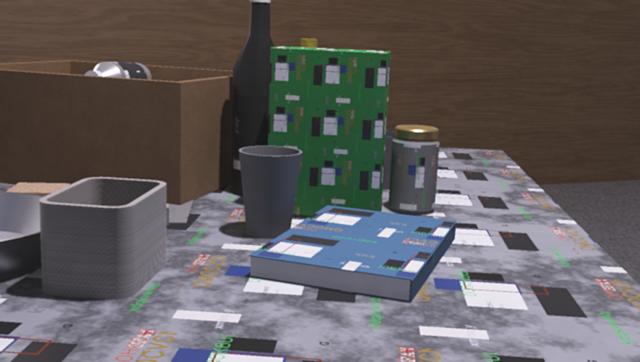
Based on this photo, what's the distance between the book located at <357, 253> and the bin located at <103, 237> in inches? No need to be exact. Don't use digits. ten inches
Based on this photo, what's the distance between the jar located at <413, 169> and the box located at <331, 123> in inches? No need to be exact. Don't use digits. five inches
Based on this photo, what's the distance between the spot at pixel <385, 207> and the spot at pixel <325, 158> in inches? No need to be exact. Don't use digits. six inches
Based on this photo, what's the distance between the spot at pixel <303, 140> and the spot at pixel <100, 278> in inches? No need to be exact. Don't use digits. sixteen inches
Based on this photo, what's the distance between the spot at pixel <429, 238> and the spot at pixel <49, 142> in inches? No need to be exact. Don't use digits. twenty-three inches
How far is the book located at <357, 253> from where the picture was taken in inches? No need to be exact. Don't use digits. thirty-one inches
